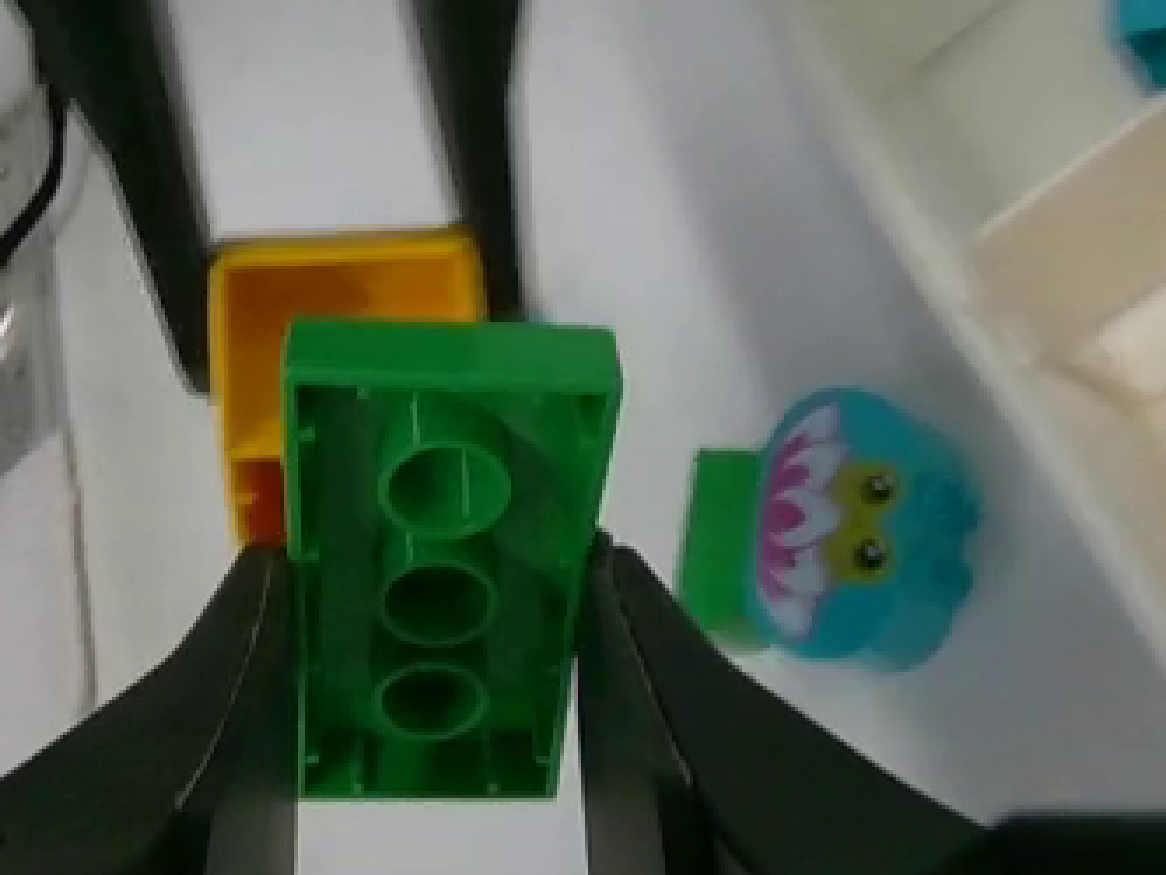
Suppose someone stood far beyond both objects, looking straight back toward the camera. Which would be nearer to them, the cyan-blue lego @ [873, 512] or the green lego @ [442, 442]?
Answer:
The cyan-blue lego.
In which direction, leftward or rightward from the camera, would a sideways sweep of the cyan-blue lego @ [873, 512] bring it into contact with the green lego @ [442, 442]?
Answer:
Leftward.
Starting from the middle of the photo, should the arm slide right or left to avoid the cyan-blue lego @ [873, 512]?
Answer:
Left.
